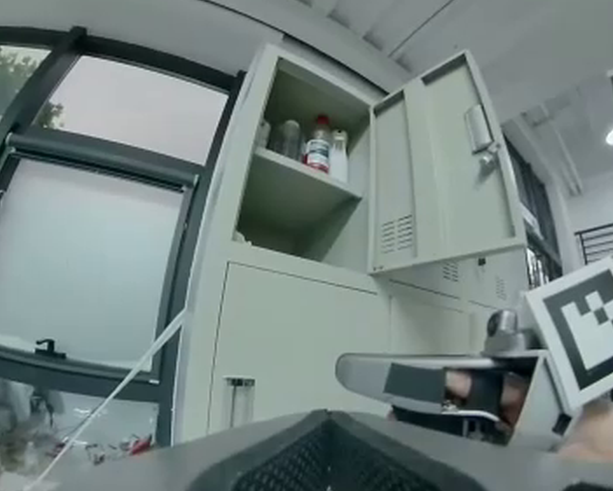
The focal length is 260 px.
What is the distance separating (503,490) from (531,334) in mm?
111

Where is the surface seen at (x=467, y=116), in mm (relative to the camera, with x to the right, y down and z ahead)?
(268, -230, 392)

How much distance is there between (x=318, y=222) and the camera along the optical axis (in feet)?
2.404

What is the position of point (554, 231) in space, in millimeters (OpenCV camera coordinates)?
(4958, -444, 4101)

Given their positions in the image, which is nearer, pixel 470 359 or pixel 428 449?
pixel 428 449

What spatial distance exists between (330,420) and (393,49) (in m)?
1.880

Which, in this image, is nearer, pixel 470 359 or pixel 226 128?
pixel 470 359

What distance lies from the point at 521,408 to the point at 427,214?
0.342 m

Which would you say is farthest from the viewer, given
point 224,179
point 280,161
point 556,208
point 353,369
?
point 556,208

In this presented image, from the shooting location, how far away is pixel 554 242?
393.1cm

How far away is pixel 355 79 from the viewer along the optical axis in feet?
4.646

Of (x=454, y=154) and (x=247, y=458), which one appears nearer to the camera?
(x=247, y=458)

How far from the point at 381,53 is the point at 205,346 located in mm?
1804

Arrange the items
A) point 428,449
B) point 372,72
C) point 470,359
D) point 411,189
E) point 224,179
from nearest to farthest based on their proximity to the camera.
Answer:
point 428,449
point 470,359
point 224,179
point 411,189
point 372,72

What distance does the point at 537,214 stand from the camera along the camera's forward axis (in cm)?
366.9

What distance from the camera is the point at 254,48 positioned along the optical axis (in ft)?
3.977

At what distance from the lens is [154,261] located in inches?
37.77

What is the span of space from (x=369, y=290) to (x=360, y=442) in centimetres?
38.1

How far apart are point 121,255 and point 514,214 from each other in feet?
3.807

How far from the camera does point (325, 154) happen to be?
2.047ft

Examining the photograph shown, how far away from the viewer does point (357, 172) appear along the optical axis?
2.075 ft

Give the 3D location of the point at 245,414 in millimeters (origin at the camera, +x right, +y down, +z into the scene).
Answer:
(-82, 215, 295)

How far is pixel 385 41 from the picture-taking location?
1.349 metres
